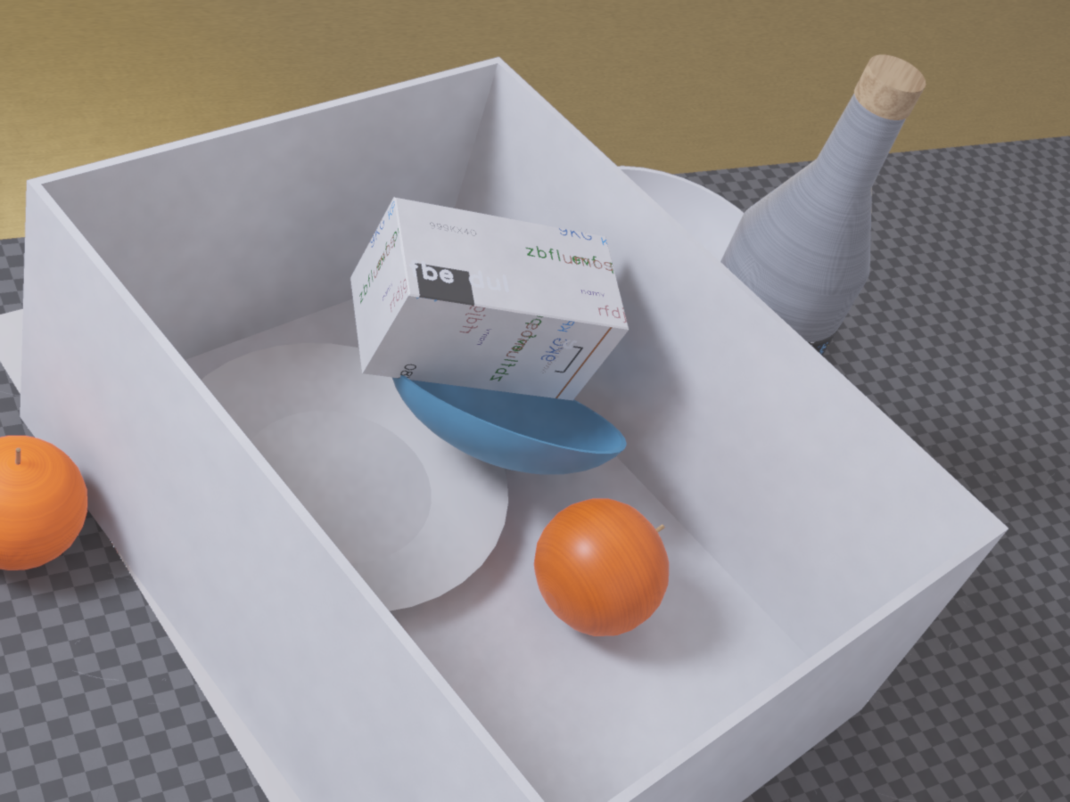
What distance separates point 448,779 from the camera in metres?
0.584

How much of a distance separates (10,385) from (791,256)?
0.439 metres

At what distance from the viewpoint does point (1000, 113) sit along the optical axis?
3101 millimetres

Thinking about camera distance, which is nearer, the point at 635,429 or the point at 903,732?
the point at 903,732

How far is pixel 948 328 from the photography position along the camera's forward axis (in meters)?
1.098

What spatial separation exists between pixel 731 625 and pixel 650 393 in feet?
0.469

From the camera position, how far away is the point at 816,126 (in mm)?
2867

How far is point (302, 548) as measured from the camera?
0.610 meters

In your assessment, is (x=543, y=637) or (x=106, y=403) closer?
(x=106, y=403)

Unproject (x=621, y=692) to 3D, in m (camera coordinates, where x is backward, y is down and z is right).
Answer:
(-0.791, 0.158, 0.047)

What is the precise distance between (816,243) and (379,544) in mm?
287

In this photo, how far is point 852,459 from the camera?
2.513 ft

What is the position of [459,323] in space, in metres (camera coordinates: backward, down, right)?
(-0.759, -0.040, -0.039)

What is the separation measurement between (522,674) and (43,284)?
0.317 meters

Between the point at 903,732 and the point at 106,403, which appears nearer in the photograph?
the point at 106,403

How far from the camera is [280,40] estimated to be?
2.582 meters

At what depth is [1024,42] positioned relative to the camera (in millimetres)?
3355

